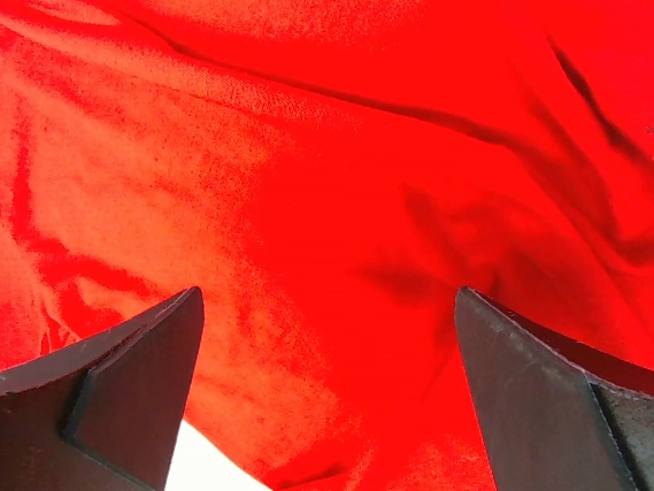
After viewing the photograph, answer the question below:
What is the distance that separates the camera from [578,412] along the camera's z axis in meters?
0.07

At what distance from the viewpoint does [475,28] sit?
13.1 cm

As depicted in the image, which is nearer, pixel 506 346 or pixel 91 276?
pixel 506 346

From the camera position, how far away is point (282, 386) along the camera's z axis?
0.21 m

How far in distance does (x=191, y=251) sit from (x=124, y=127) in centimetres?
6.0

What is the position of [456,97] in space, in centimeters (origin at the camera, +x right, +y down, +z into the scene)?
(4.0, -4.6, 13.9)

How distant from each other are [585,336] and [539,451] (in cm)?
7.5

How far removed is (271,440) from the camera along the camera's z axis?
0.720ft

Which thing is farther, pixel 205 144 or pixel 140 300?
pixel 140 300

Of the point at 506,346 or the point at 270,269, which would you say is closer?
the point at 506,346

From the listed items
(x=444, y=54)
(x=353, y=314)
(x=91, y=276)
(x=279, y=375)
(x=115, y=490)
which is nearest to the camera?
(x=115, y=490)

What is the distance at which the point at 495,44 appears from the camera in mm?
131

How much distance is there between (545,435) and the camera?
0.281 feet

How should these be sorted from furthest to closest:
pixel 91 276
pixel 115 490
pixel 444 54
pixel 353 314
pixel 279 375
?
pixel 91 276 → pixel 279 375 → pixel 353 314 → pixel 444 54 → pixel 115 490

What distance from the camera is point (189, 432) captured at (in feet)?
0.80

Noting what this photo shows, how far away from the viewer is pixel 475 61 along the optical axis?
134 mm

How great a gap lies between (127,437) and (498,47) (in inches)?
5.48

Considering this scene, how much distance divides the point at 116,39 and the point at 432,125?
122 mm

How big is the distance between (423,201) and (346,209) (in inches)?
1.11

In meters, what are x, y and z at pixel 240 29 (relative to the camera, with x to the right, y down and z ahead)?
(-0.030, -0.076, 0.157)

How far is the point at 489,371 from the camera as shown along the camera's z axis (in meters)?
0.12

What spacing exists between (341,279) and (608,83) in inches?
4.21

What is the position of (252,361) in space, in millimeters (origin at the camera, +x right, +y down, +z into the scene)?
(-34, 53, 208)
